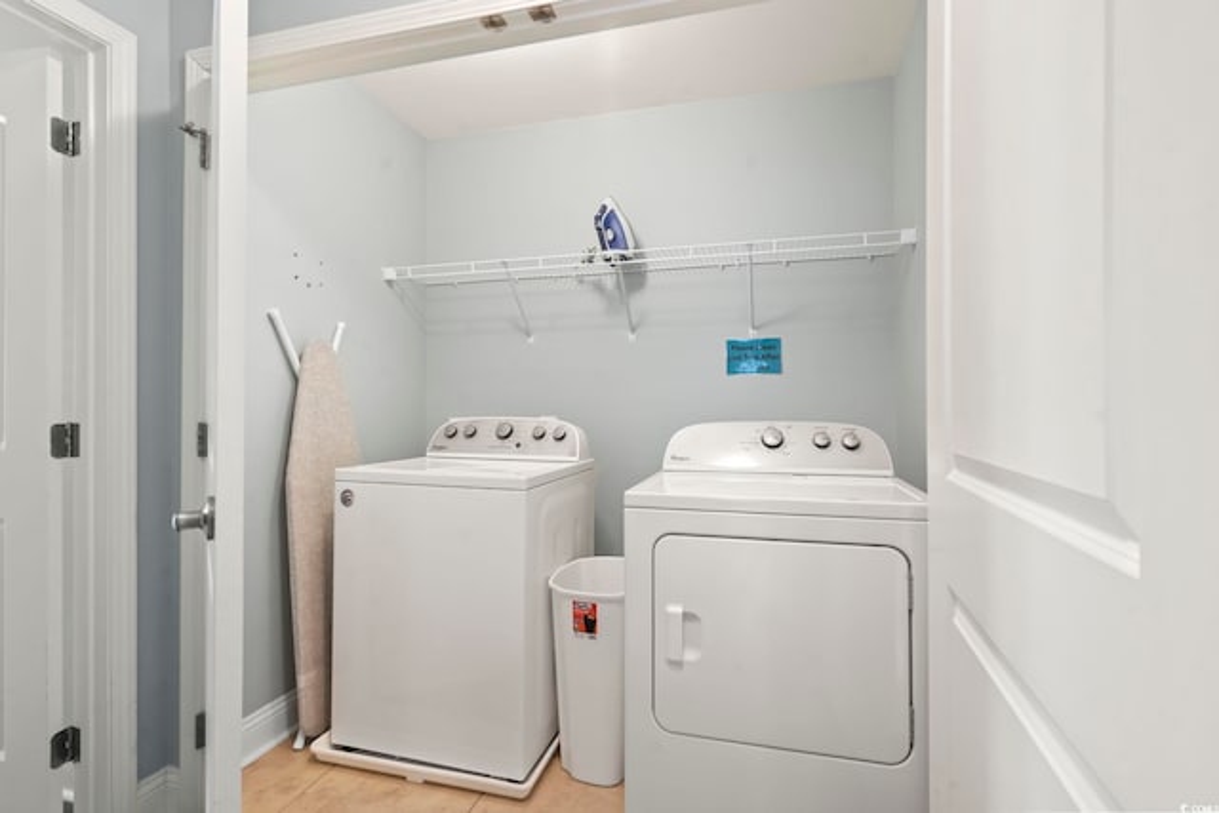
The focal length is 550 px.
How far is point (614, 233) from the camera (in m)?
2.36
